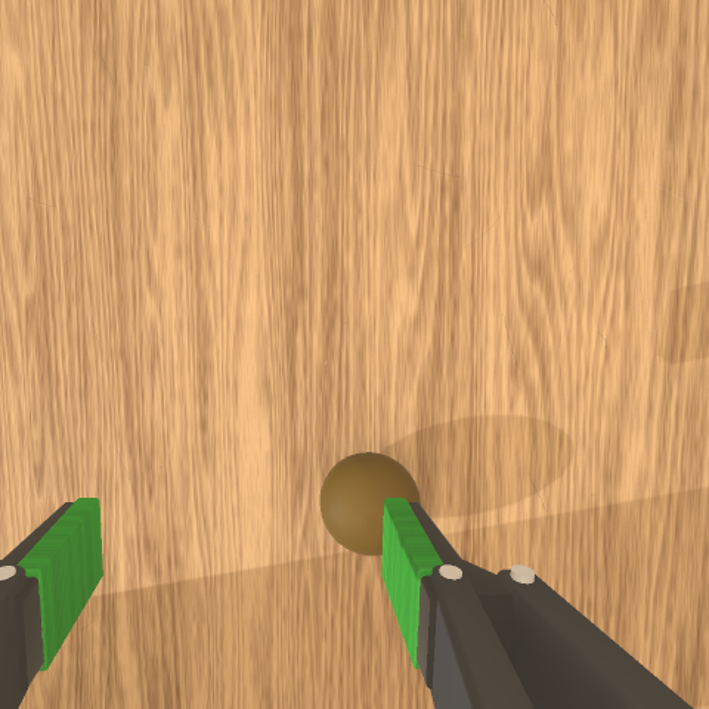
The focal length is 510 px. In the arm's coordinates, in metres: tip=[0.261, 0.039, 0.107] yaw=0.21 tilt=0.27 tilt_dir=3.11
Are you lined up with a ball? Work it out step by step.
Ball: pixel (362, 499)
Going straight down, the gripper lands at: (306, 456)
Error right in the picture ≈ 0.029 m
Error up in the picture ≈ -0.003 m
Picture right, in the arm's axes = (cos(yaw), sin(yaw)) = (cos(0.21), sin(0.21)) = (0.978, 0.208)
Picture up, in the arm's axes = (-sin(yaw), cos(yaw)) = (-0.208, 0.978)
Move = error right · picture right + error up · picture up = 0.029 · (0.978, 0.208) + (-0.003) · (-0.208, 0.978) = (0.029, 0.003) m
New position = tip + move = (0.261, 0.039) + (0.029, 0.003) = (0.290, 0.042) m
Distance to move = √(0.029² + 0.003²) = 0.029 m
Lined up (within 0.02 m)? 0.029 ≥ 0.02, so no
